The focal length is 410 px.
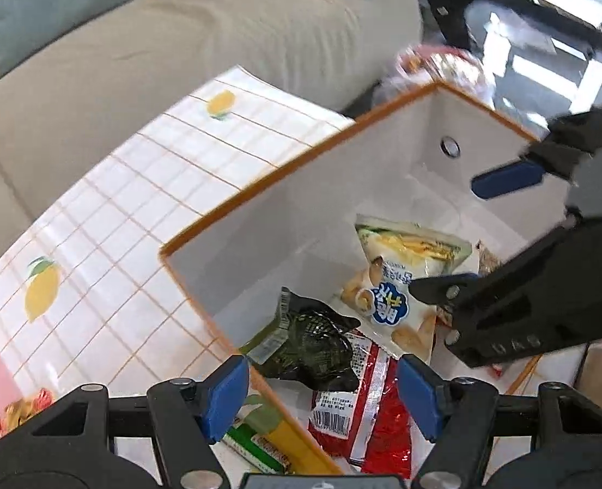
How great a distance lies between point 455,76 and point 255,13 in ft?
1.526

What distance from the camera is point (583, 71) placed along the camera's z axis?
1464 millimetres

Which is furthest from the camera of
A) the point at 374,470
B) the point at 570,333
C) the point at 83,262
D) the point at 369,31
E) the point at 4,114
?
the point at 369,31

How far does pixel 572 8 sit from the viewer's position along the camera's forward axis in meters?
1.398

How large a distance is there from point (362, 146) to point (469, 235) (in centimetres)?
14.4

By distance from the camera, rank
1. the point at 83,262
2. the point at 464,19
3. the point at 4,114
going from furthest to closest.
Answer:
the point at 464,19 → the point at 4,114 → the point at 83,262

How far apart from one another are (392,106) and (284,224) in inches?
5.40

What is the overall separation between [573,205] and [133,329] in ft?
1.159

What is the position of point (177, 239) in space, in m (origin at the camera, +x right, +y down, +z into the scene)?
(-0.080, -0.004, 0.258)

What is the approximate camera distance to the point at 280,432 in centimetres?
29.0

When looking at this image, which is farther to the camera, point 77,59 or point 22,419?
point 77,59

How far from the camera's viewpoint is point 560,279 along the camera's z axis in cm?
12.6

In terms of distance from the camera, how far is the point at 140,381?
12.58 inches

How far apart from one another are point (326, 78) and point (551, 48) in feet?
4.555

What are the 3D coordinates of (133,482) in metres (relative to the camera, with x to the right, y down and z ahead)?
(-0.029, 0.039, 0.055)

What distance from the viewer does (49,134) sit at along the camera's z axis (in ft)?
1.793

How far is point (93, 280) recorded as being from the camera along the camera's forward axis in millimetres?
384

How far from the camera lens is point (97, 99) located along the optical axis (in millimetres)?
575

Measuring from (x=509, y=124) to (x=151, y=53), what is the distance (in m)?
0.598

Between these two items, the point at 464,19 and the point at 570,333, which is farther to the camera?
the point at 464,19

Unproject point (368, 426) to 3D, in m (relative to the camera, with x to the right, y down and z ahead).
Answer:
(0.046, 0.127, 0.262)

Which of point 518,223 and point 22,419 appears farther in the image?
point 518,223

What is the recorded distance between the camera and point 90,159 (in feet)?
1.655
